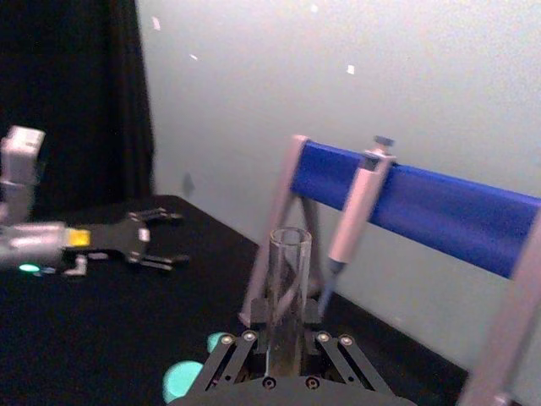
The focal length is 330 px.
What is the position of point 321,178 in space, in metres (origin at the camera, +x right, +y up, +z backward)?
(0.065, 0.030, -0.410)

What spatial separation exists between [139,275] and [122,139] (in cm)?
54.2

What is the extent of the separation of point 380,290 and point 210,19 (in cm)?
62.5

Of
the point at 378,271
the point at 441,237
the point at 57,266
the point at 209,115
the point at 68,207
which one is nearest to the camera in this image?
the point at 441,237

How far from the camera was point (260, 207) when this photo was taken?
0.708 metres

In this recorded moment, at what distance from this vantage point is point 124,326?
46.1cm

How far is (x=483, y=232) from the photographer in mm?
282

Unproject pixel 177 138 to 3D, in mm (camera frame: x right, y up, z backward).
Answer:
(-250, 177, -909)

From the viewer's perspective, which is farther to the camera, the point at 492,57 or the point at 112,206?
the point at 112,206

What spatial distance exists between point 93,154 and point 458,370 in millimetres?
995

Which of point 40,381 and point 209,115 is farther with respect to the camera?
point 209,115

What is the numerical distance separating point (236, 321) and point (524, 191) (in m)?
0.401

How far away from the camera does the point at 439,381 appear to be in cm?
41.5

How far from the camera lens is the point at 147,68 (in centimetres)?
94.5

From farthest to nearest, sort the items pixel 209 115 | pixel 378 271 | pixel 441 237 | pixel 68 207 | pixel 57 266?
pixel 68 207
pixel 209 115
pixel 378 271
pixel 57 266
pixel 441 237

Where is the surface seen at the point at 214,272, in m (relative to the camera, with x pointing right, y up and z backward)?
(-0.099, -0.127, -0.610)

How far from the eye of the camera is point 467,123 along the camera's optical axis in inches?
15.18

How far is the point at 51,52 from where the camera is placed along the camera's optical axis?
0.826m

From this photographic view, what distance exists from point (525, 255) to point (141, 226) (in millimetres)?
422

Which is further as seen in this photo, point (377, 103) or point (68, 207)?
point (68, 207)

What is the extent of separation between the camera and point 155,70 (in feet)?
3.003

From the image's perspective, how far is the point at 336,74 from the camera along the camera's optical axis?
1.647 feet

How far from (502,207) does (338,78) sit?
0.312 meters
